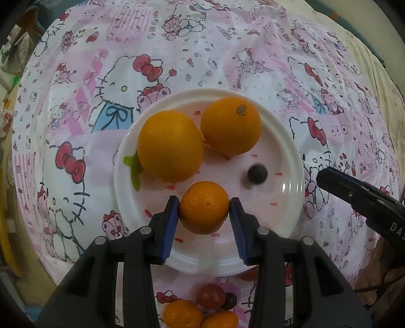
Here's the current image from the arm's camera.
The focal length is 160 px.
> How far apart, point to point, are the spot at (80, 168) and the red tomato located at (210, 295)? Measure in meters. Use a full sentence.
A string stretched from the spot at (80, 168) to the red tomato located at (210, 295) would measure 0.19 meters.
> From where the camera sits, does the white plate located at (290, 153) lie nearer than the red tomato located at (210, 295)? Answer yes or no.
no
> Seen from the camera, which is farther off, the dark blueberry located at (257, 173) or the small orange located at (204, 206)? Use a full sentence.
Looking at the dark blueberry located at (257, 173) and the small orange located at (204, 206), the one further back is the dark blueberry.
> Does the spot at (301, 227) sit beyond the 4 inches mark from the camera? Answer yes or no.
yes
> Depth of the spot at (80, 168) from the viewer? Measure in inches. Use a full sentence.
The range from the camera to the spot at (80, 168) is 5 inches.
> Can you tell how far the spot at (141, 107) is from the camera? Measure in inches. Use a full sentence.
The distance from the camera to the spot at (141, 107) is 6 inches.
